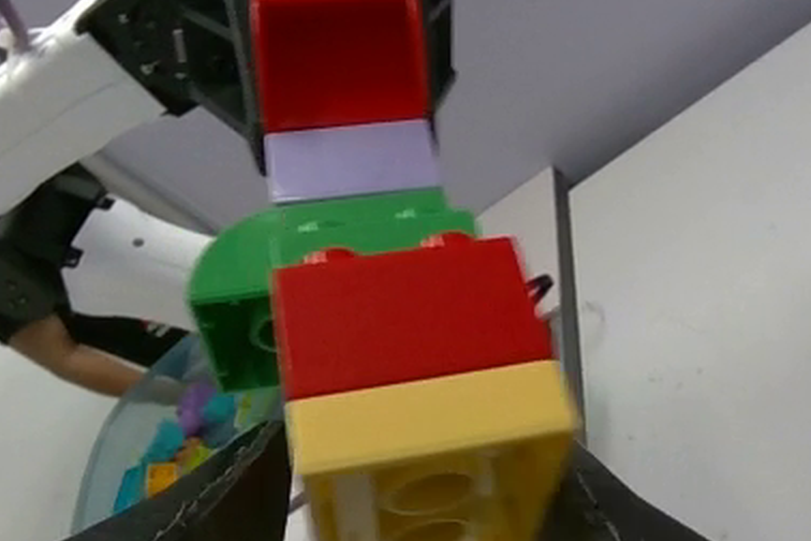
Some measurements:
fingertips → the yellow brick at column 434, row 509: 4 cm.
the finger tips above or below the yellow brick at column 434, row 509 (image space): Above.
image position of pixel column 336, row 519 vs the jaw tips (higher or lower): Lower.
